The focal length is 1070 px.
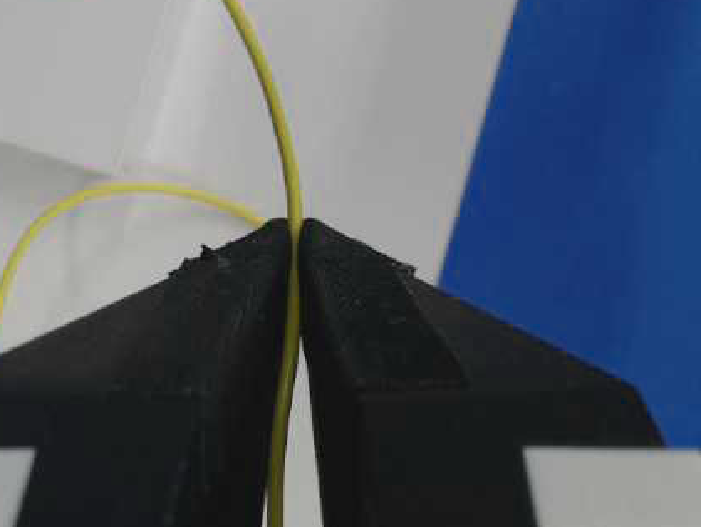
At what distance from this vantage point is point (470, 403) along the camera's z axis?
77mm

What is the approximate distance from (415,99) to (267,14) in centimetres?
4.4

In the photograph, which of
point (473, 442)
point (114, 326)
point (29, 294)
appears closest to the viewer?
point (473, 442)

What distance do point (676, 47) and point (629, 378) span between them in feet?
0.300

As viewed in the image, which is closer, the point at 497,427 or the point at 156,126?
the point at 497,427

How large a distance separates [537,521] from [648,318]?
9.47 inches

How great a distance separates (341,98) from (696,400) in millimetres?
129

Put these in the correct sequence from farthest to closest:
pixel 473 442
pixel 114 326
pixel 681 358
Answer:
pixel 681 358
pixel 114 326
pixel 473 442

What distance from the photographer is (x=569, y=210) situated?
293 mm

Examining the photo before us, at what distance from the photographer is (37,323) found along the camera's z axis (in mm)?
261

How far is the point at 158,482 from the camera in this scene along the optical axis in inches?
2.66

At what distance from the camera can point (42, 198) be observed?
0.259 meters

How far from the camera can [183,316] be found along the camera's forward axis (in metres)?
0.100

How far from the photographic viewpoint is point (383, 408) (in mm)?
77

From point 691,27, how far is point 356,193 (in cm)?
10.6

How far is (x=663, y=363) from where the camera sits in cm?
29.9

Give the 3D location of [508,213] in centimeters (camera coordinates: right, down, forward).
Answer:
(4.2, -1.3, 29.0)

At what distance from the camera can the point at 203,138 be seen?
26.7 centimetres

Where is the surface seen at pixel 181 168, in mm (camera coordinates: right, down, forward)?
(-42, -24, 266)

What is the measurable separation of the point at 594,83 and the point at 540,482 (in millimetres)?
237

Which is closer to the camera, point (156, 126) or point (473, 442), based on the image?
point (473, 442)

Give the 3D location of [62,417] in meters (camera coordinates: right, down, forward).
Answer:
(-0.020, 0.011, 0.073)
